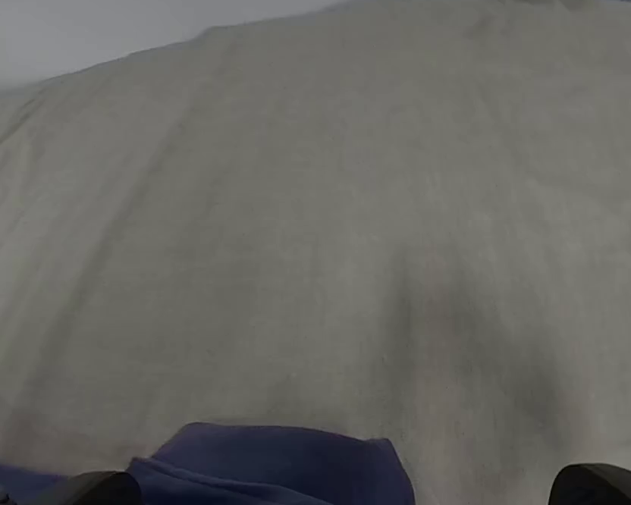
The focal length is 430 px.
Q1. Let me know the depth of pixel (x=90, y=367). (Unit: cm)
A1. 23.3

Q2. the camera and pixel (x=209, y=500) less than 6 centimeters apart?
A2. No

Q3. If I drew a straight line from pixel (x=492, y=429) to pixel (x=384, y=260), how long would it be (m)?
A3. 0.112

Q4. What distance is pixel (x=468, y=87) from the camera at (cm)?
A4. 36.2

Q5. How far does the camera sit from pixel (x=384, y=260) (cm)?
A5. 24.3

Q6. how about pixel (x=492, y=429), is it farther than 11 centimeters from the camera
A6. Yes

